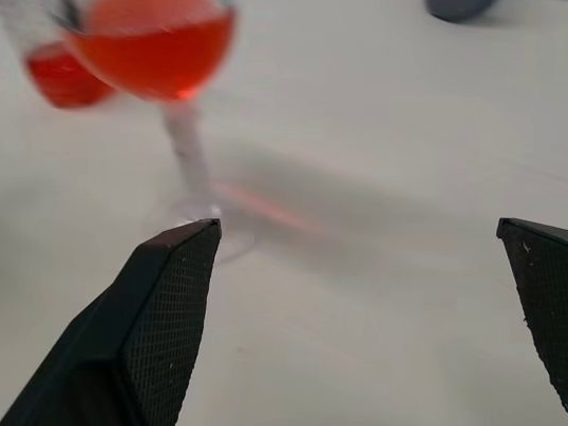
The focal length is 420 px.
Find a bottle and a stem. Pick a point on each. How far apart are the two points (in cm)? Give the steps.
Bottle: pixel (55, 71), depth ~ 31.9 cm
Stem: pixel (180, 113), depth ~ 19.6 cm
Gap in the image plane ~ 15.0 cm
Depth gap = 31.9 - 19.6 = 12.3 cm
Total distance = sqrt(gap in the image plane**2 + depth gap**2) = sqrt(15.0**2 + 12.3**2) = 19.4 cm
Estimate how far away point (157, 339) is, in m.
0.067
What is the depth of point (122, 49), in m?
0.146
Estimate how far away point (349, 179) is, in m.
0.260
